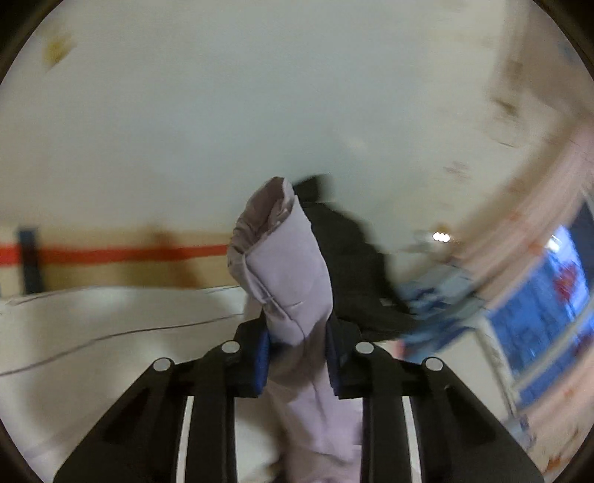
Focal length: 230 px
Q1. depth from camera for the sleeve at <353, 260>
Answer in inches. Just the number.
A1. 19

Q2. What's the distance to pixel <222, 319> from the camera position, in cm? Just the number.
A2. 33

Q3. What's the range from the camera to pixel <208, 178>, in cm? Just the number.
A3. 37

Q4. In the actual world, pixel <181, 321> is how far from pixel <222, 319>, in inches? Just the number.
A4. 3

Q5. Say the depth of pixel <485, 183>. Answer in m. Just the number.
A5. 0.95

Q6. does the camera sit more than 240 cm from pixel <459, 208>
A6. No.

